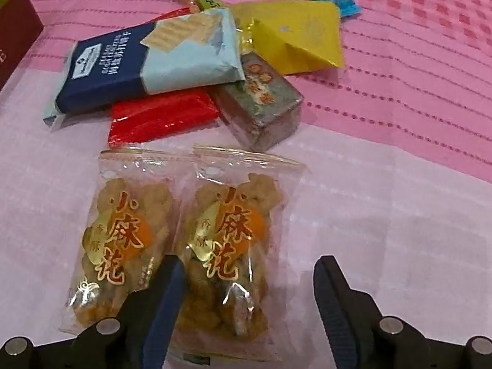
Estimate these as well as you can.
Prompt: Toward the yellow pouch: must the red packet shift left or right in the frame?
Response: Right

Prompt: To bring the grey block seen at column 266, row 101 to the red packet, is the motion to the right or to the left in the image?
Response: Left

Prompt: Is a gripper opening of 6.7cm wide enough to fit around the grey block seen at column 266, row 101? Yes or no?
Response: Yes

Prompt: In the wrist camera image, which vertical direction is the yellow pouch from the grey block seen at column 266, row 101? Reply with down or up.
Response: Up

